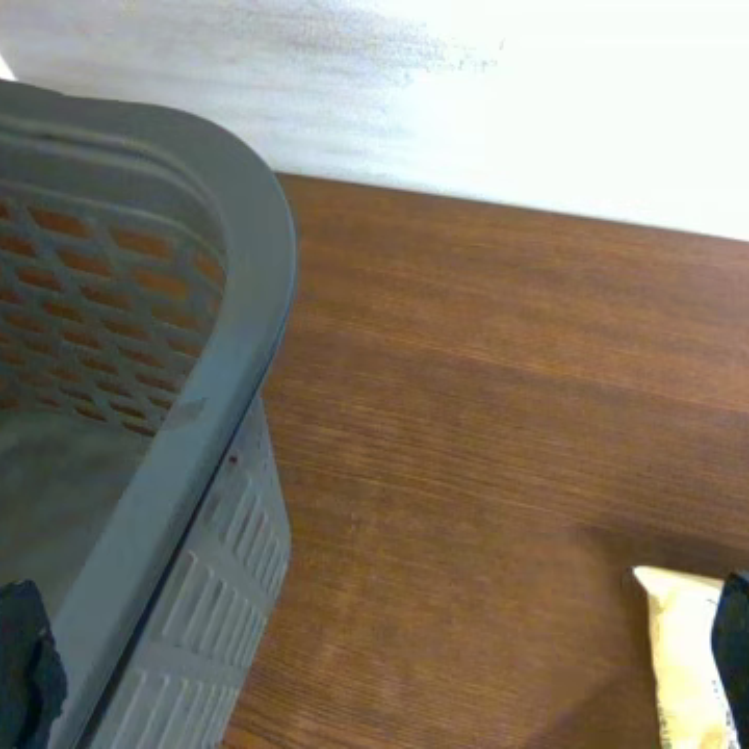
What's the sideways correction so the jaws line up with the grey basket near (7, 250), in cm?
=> 16.5 cm left.
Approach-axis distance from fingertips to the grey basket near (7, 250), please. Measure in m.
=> Around 0.216 m.
